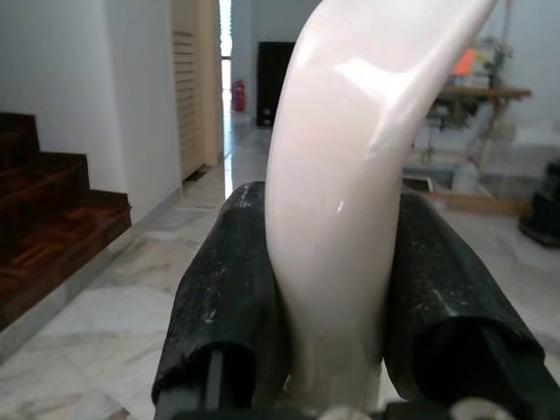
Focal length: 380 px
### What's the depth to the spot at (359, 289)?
6 centimetres

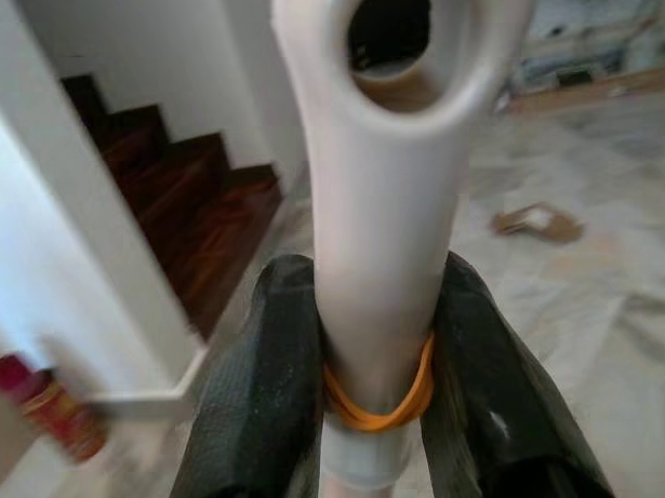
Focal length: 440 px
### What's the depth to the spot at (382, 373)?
7 centimetres

